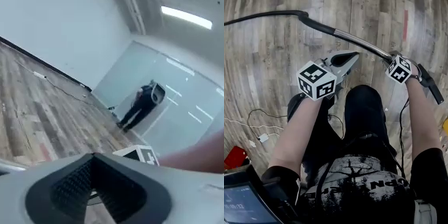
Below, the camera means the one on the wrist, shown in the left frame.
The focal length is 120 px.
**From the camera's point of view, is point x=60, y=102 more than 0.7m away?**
yes

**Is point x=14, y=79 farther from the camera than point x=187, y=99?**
no

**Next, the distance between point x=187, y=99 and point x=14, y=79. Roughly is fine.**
approx. 3.5m

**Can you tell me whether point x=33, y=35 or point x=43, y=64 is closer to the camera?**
point x=33, y=35

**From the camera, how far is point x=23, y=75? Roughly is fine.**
approx. 1.3m

